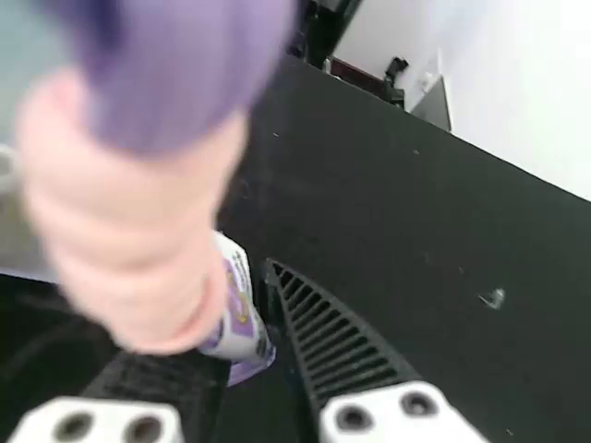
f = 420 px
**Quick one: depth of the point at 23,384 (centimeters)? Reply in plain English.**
The range from the camera to the point at 23,384 is 16.6 cm.

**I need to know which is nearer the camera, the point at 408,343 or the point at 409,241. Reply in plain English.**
Of the point at 408,343 and the point at 409,241, the one in front from the camera's view is the point at 408,343.

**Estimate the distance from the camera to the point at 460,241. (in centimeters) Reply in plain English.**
The range from the camera to the point at 460,241 is 31.7 cm.

